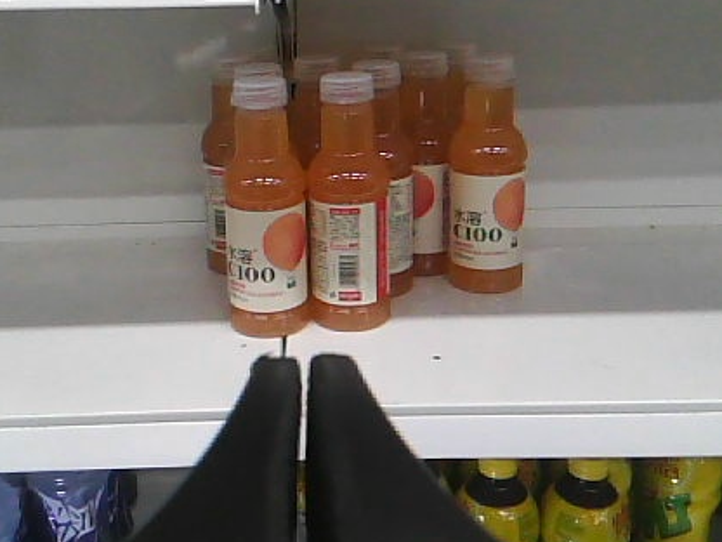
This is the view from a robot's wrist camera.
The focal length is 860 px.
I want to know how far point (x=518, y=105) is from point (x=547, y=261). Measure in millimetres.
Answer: 162
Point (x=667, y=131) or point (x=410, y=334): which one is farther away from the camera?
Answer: point (x=667, y=131)
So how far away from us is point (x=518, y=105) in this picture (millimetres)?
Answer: 851
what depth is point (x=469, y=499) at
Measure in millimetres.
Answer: 699
